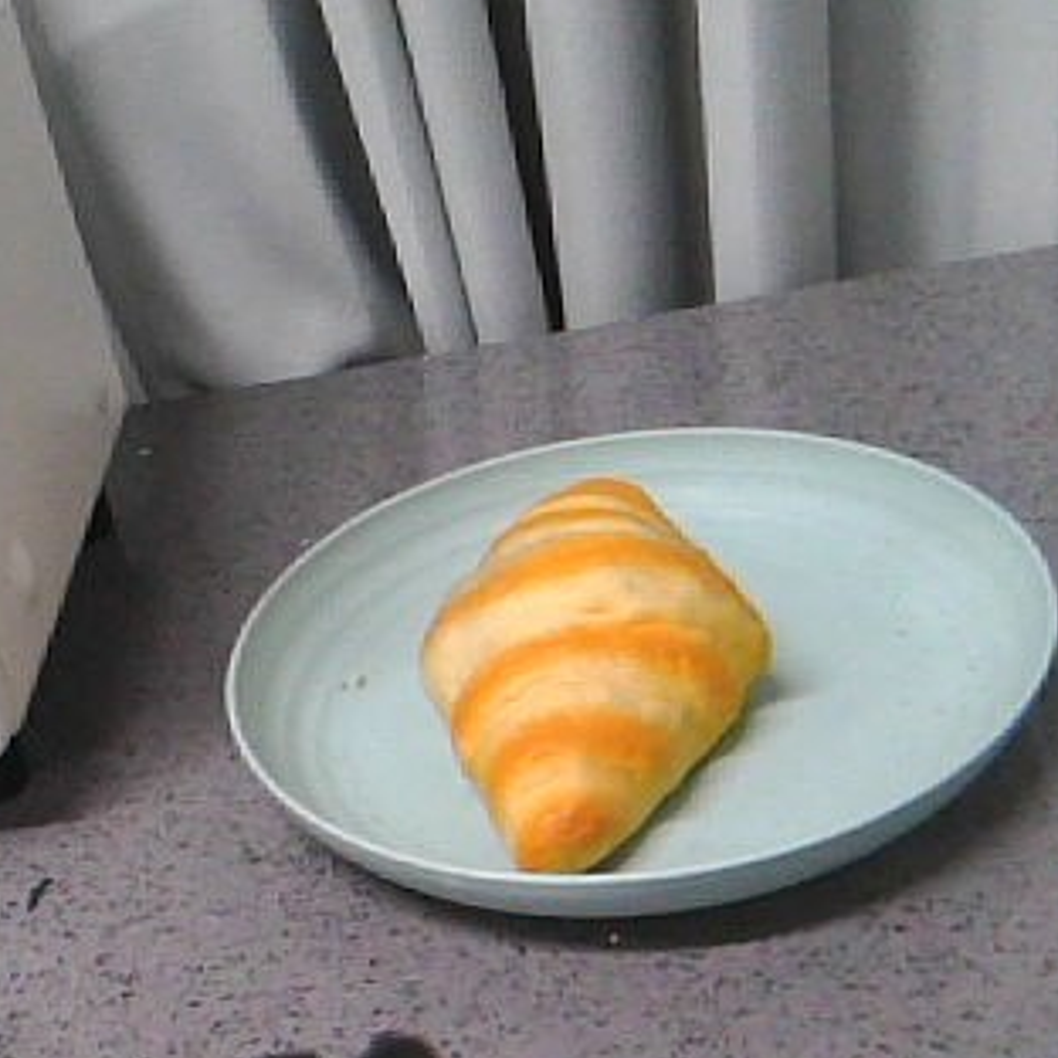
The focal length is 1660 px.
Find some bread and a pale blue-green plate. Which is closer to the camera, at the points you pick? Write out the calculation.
Bread: pixel (595, 656), depth ≈ 37.3 cm
Pale blue-green plate: pixel (903, 595), depth ≈ 42.9 cm
Depths: 37.3 < 42.9
Answer: bread
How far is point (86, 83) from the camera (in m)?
0.62
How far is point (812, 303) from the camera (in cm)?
60.8
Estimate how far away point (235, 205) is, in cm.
63.7
